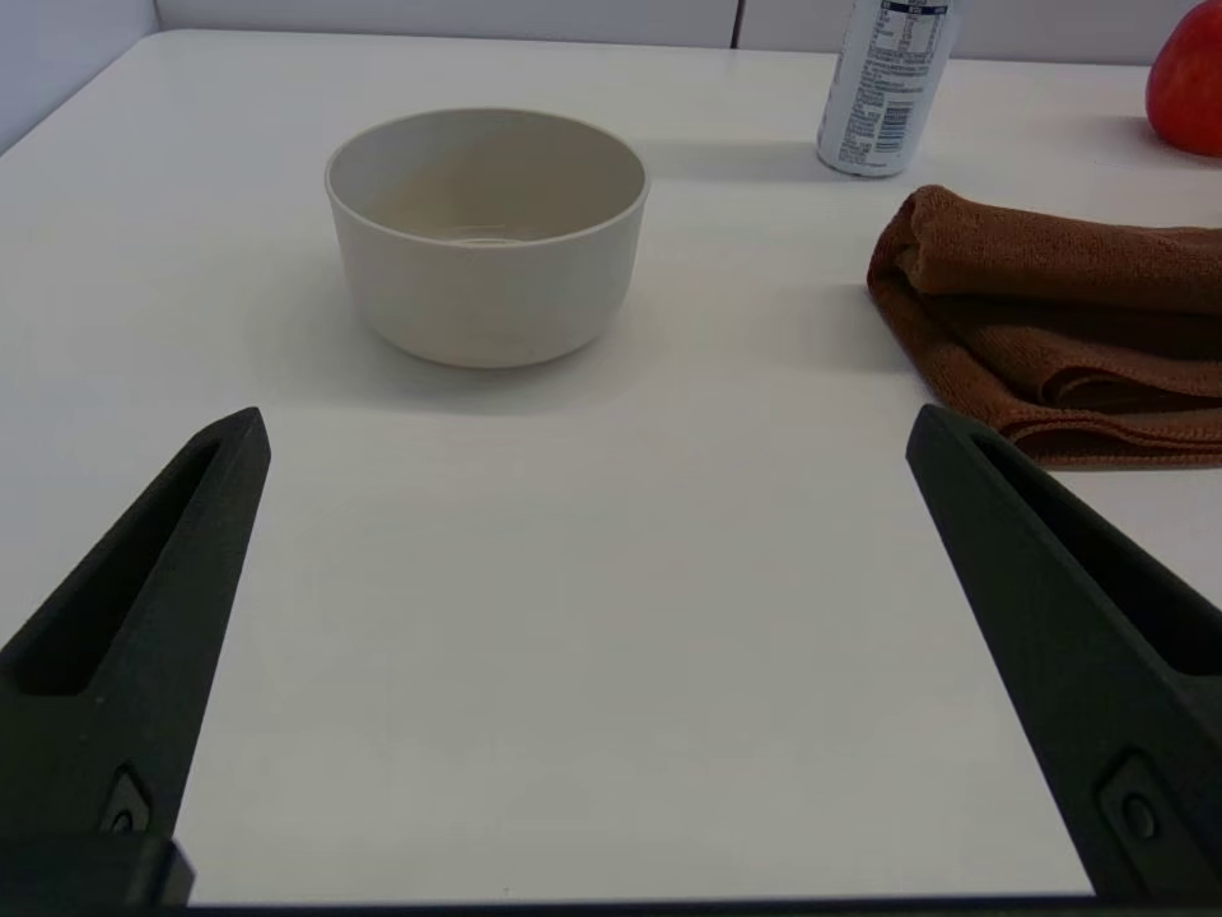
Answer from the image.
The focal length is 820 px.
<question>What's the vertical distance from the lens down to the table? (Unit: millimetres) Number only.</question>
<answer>179</answer>
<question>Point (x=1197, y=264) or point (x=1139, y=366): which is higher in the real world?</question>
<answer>point (x=1197, y=264)</answer>
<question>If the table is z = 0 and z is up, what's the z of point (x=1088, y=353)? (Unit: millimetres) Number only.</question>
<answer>21</answer>
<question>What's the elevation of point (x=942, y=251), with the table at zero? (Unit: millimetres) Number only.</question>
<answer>42</answer>
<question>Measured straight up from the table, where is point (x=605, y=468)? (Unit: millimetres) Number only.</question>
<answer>0</answer>
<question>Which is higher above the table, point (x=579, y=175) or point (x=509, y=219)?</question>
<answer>point (x=579, y=175)</answer>
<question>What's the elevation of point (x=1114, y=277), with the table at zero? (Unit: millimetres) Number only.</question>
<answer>39</answer>
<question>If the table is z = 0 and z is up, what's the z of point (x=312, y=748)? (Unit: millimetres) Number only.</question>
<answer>0</answer>
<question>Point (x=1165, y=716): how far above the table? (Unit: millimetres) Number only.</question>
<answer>115</answer>
